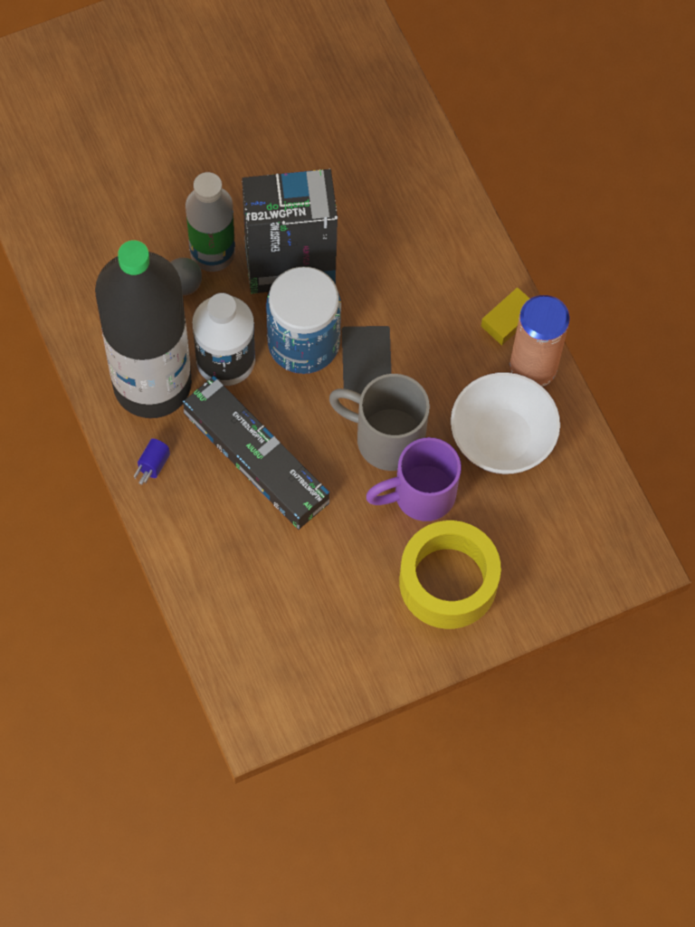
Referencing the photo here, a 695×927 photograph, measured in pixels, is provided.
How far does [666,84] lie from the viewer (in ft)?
11.48

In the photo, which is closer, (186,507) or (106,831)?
(186,507)

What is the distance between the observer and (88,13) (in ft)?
8.97

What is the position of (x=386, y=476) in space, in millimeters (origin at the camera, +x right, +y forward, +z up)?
(43, 2522, -14)

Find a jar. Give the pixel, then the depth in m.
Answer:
[303,320], 2.461 m

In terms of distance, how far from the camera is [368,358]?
257.4 centimetres

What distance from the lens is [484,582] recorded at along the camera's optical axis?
2.43 m

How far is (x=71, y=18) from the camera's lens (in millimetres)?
2732

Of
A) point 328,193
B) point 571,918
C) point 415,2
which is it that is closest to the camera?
point 328,193

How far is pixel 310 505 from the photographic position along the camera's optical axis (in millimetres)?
2469

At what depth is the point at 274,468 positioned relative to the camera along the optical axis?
248.4cm

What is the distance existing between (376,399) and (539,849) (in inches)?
32.64

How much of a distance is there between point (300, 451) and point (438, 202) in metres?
0.35

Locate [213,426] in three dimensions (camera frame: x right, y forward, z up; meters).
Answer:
(-0.146, 2.500, 0.040)

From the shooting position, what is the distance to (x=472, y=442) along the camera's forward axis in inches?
99.66

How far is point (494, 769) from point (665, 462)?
51.3 cm

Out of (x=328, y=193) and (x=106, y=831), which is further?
(x=106, y=831)

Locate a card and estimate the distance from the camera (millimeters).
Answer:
(365,355), 2575 millimeters

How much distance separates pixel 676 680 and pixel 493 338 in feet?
2.52
